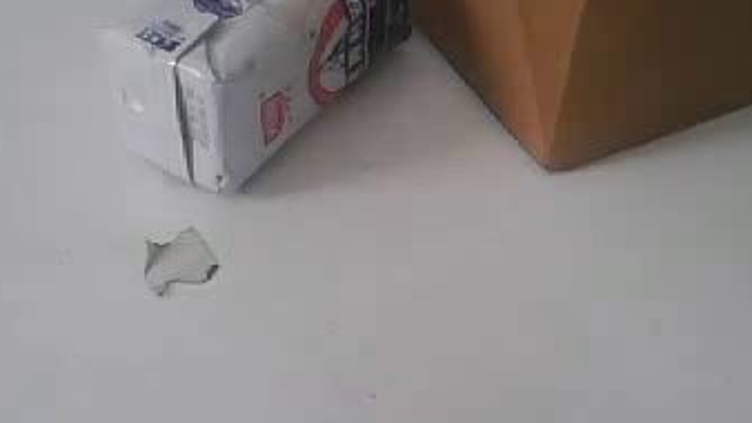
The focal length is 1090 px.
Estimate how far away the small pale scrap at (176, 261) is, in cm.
29.9
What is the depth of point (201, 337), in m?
0.290
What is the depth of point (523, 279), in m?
0.314
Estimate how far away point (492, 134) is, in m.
0.360
